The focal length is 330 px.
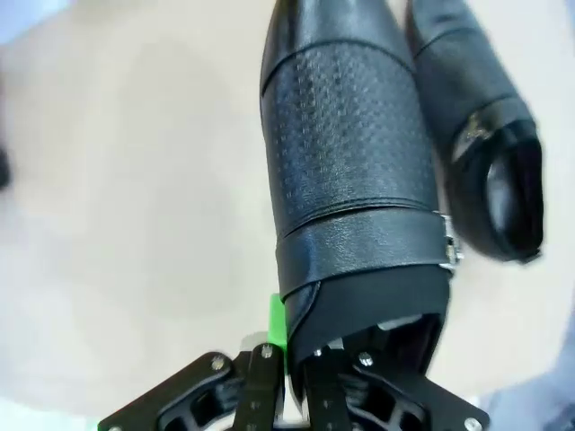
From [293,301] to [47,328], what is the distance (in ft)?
1.439

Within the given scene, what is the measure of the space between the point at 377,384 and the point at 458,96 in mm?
229

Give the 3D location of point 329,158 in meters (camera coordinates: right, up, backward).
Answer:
(0.014, 0.021, -0.106)

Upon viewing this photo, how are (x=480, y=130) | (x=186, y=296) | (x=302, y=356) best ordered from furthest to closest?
(x=186, y=296)
(x=480, y=130)
(x=302, y=356)

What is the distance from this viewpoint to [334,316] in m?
0.100

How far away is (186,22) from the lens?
0.259 m

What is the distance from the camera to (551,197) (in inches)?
11.69

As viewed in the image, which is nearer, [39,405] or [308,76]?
[308,76]

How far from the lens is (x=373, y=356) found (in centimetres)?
9.6

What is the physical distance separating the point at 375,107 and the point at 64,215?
1.156 ft

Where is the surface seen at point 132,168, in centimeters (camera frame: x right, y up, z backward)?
(-15.4, 5.4, -29.7)

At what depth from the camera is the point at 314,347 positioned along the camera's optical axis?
0.101 m

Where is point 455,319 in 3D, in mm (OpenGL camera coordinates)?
(198, -114, -337)

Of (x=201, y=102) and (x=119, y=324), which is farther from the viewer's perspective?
(x=119, y=324)

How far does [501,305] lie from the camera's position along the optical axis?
0.333m

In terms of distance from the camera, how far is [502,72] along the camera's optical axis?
207 millimetres

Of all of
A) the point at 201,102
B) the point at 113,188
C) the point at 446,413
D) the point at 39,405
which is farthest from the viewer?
the point at 39,405

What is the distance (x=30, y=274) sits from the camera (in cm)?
33.3

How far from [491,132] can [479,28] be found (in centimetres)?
11.2

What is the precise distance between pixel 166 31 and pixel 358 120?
0.256 meters

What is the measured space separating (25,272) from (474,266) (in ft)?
1.837

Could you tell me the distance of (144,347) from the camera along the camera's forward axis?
0.354 metres

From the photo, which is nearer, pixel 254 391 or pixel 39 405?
pixel 254 391
